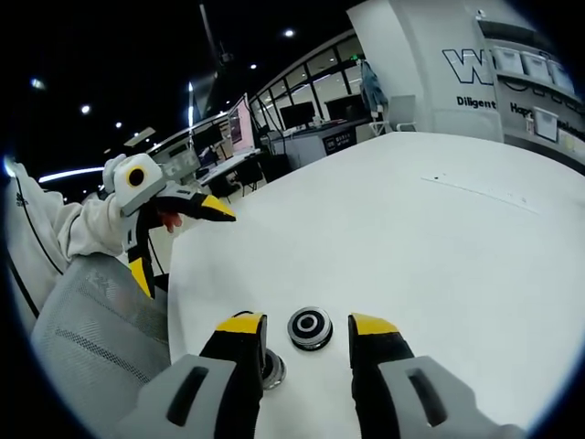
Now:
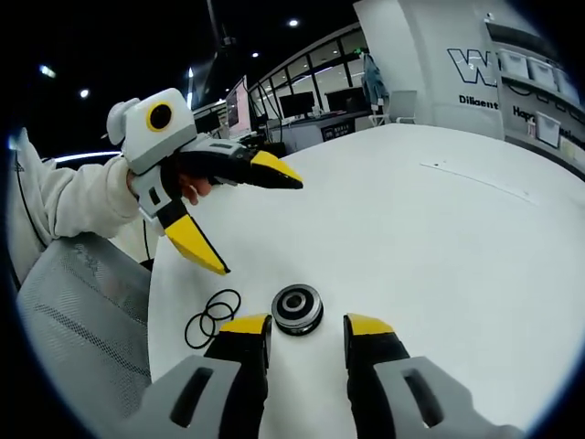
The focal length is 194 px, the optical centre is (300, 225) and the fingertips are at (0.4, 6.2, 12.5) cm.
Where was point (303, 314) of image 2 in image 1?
[315, 333]
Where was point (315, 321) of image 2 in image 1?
[326, 339]
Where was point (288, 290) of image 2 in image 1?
[301, 312]
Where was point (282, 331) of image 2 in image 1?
[296, 347]
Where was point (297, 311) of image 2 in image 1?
[310, 331]
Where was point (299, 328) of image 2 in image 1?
[311, 345]
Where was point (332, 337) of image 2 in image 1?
[339, 350]
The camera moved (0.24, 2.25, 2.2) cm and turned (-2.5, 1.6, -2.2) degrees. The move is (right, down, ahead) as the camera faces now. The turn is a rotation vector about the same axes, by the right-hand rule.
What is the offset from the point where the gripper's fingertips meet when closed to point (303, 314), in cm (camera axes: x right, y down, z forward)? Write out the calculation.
Same point in image 1: (315, 333)
Lens distortion: too large to triangulate
Depth ≈ 13.9 cm
Right of the camera ≈ 0.2 cm
Down from the camera ≈ 6.9 cm
From the fingertips = (right, down, depth) - fingertips = (0.2, 6.9, 13.9) - (0.4, 6.2, 12.5) = (-0.2, 0.7, 1.4) cm
Would the fingertips close on that exact spot? maybe
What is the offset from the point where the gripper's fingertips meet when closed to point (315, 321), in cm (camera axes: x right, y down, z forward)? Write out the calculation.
Same point in image 1: (326, 339)
Lens distortion: too large to triangulate
Depth ≈ 14.0 cm
Right of the camera ≈ 1.2 cm
Down from the camera ≈ 7.6 cm
From the fingertips = (right, down, depth) - fingertips = (1.2, 7.6, 14.0) - (0.4, 6.2, 12.5) = (0.8, 1.4, 1.5) cm
Would the fingertips close on that exact spot? maybe
